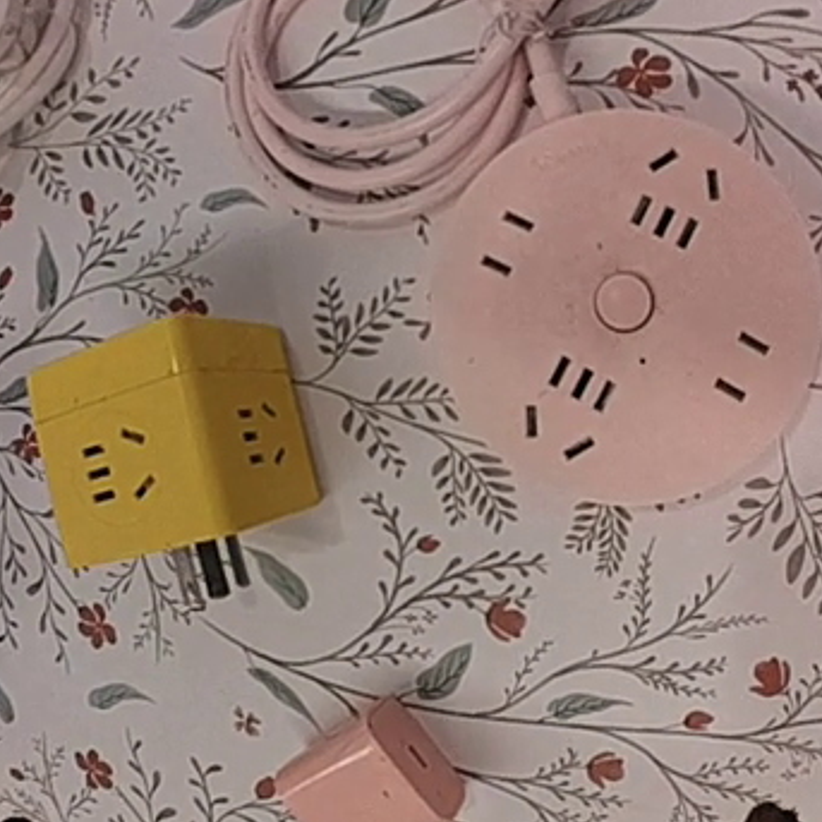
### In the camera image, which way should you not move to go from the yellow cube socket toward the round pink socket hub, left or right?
left

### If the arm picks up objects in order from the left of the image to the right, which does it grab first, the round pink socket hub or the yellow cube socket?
the yellow cube socket

